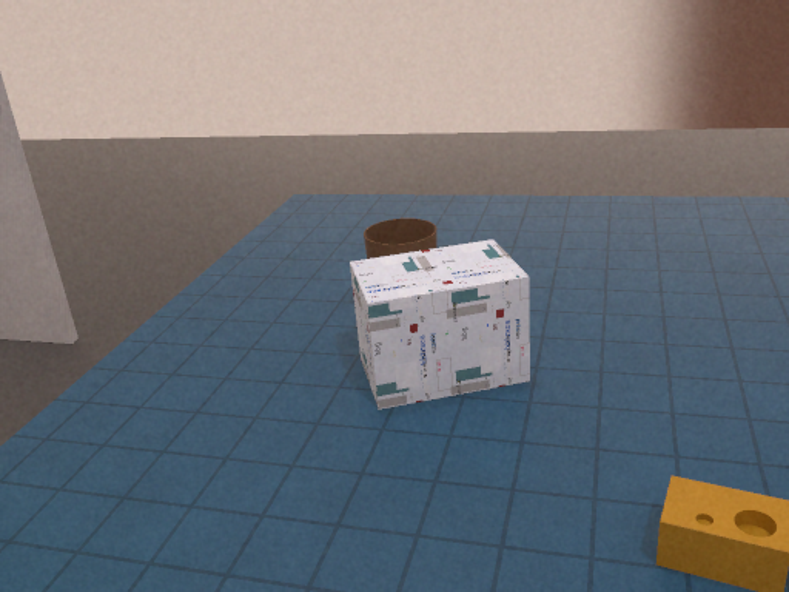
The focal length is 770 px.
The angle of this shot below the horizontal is 25°.
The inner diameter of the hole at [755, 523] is 22 mm.
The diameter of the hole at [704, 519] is 10 mm.
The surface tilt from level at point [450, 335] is 90°.
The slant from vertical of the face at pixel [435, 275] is 90°.
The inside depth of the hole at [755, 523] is 11 mm.
